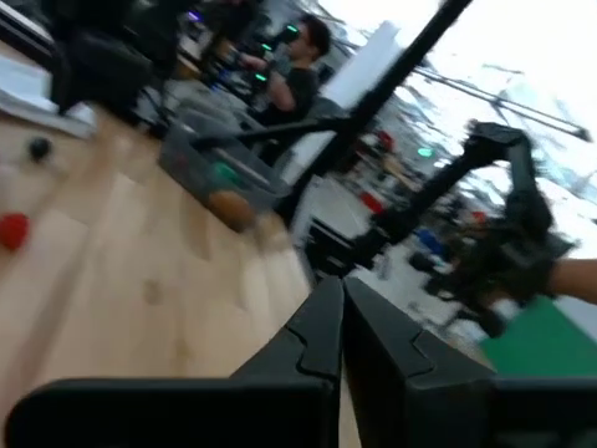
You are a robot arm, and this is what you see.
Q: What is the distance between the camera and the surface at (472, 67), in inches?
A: 169.5 inches
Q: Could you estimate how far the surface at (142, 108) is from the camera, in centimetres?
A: 69.6 centimetres
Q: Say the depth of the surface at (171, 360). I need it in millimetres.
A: 329 millimetres
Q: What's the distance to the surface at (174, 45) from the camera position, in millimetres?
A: 390 millimetres
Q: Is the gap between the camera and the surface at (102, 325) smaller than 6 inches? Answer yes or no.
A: no
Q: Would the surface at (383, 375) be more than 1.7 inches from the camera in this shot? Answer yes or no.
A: yes
